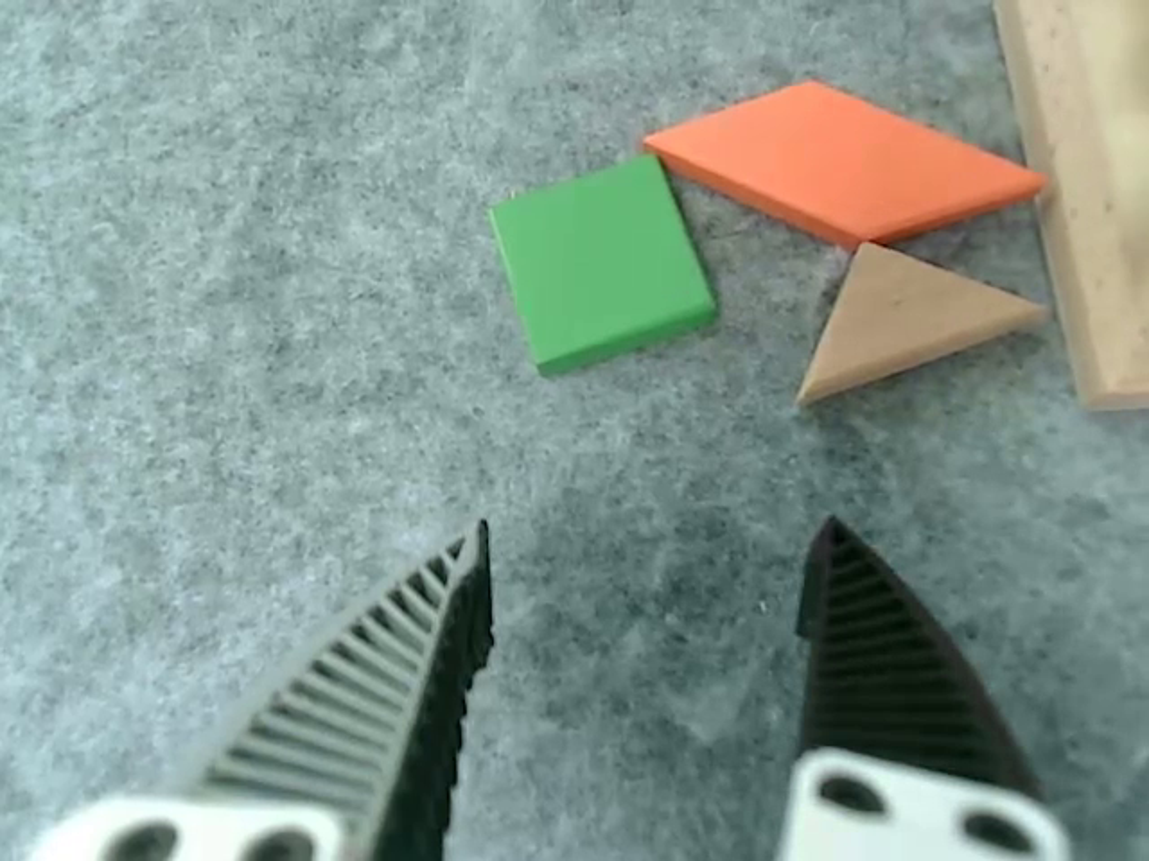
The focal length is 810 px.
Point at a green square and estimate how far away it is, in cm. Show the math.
Position in the image: (600, 260)
Edges: (512, 292), (690, 235)
Apparent span = sqrt((690 - 512)**2 + (292 - 235)**2) = 187 px
Real span ~ 3.3 cm
Depth = focal length * real span / apparent span = 810 * 3.3 / 187 = 14.3 cm
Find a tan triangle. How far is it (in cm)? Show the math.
Position in the image: (918, 321)
Edges: (886, 248), (926, 364)
Apparent span = sqrt((926 - 886)**2 + (364 - 248)**2) = 123 px
Real span ~ 2.1 cm
Depth = focal length * real span / apparent span = 810 * 2.1 / 123 = 13.8 cm
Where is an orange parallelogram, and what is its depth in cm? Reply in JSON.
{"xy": [844, 162], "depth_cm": 14.7}
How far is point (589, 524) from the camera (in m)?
0.14
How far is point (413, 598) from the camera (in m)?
0.11
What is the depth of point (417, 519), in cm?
14.2
